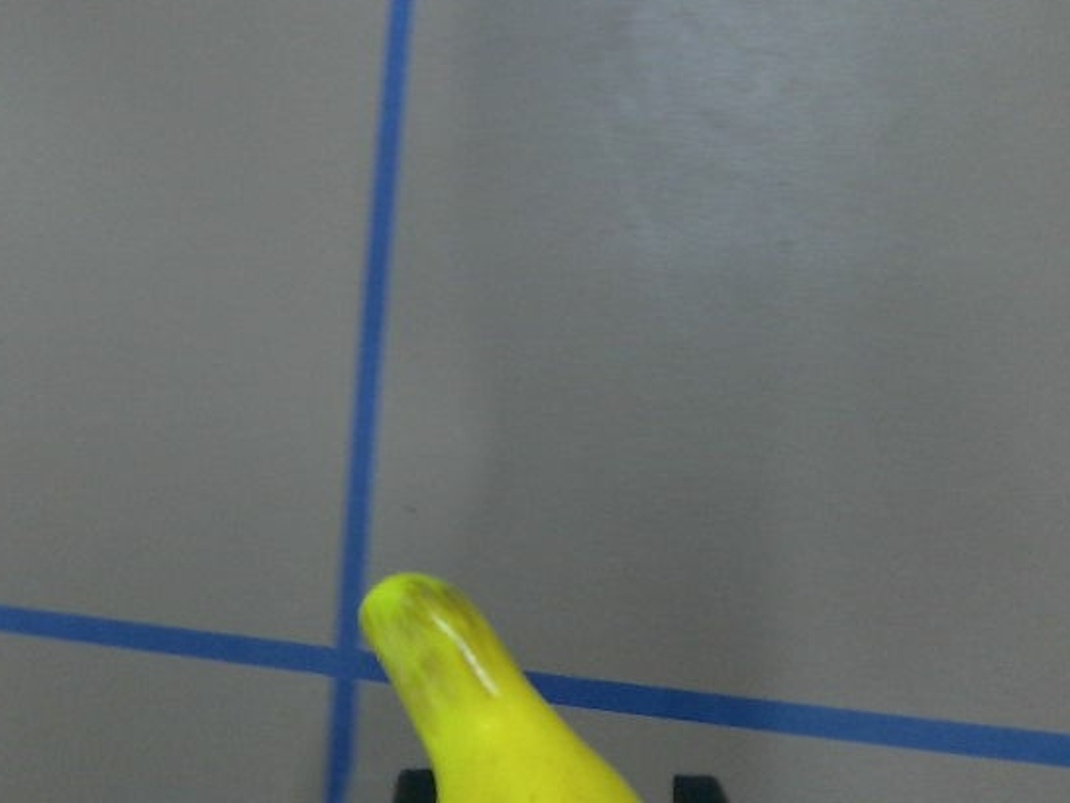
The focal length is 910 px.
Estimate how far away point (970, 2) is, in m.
0.340
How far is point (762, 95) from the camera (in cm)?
34.7
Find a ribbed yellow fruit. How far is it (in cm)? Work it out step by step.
Pixel: (499, 745)
Edges: (431, 759), (524, 679)
Span in pixels = sqrt((524 - 431)^2 + (759 - 679)^2) = 123 px
Real span: about 1.8 cm
Depth = focal length * real span / span in pixels = 910 * 1.8 / 123 = 13.3 cm
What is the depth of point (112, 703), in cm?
34.9
